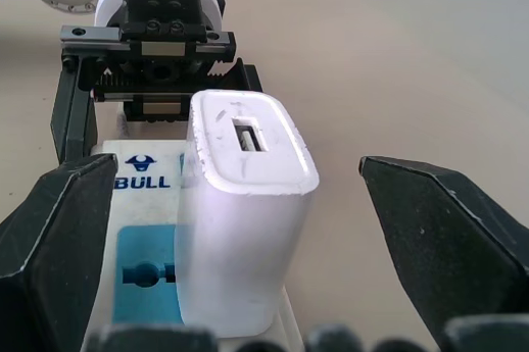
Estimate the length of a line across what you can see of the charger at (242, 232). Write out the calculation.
True span ≈ 6.6 cm
Opposite edges: (228, 338), (262, 93)
Span in the image = sqrt((262 - 228)^2 + (338 - 93)^2) = 247 px
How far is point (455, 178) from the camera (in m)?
0.076
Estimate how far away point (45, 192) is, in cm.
7.1
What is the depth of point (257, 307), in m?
0.096
